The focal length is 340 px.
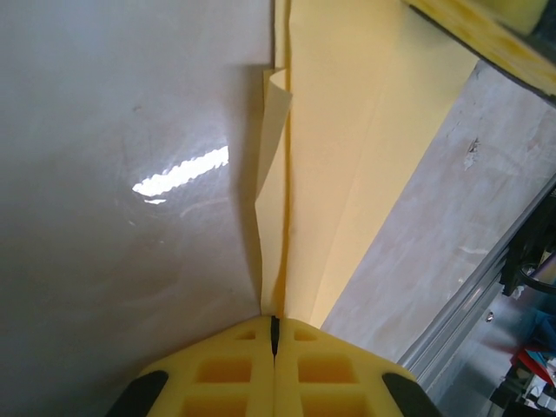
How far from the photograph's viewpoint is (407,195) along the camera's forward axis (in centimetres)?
12.1

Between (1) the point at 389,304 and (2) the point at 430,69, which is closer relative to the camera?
(2) the point at 430,69

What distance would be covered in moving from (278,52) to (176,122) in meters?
0.02

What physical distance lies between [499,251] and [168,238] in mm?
275

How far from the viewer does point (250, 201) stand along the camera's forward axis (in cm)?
7.3

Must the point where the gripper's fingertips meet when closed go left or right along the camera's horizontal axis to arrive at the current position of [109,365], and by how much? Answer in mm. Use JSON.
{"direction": "left", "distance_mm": 32}

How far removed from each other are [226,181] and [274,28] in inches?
1.16

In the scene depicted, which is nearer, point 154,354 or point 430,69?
point 154,354

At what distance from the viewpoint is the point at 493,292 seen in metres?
0.30

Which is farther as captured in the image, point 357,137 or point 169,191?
point 357,137

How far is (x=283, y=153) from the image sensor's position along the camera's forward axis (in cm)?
7.2

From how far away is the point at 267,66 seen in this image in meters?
0.06

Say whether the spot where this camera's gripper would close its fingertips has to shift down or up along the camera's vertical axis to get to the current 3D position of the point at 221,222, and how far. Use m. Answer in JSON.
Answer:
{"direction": "up", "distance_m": 0.032}

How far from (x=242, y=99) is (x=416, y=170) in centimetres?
8.0

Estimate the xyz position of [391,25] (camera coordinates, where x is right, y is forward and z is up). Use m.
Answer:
(0.028, 0.079, 0.043)

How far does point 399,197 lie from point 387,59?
0.05 m

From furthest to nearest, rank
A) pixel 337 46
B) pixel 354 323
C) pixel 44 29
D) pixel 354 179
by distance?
pixel 354 323 → pixel 354 179 → pixel 337 46 → pixel 44 29

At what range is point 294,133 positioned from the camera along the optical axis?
0.234ft

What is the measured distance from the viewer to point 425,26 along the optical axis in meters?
0.09

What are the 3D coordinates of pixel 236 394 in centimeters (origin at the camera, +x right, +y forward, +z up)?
(-0.6, 5.9, -3.2)

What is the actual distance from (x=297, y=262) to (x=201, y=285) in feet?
0.08

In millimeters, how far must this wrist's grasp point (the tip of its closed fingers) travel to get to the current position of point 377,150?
59

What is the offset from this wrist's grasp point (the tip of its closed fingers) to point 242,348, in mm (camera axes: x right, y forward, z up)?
(-7, -20, 5)

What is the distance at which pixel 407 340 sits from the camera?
183 mm

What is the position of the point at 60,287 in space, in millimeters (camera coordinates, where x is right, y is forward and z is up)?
(-33, 53, -12)

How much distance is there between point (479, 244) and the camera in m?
0.21

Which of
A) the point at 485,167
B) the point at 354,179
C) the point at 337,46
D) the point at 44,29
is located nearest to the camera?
the point at 44,29
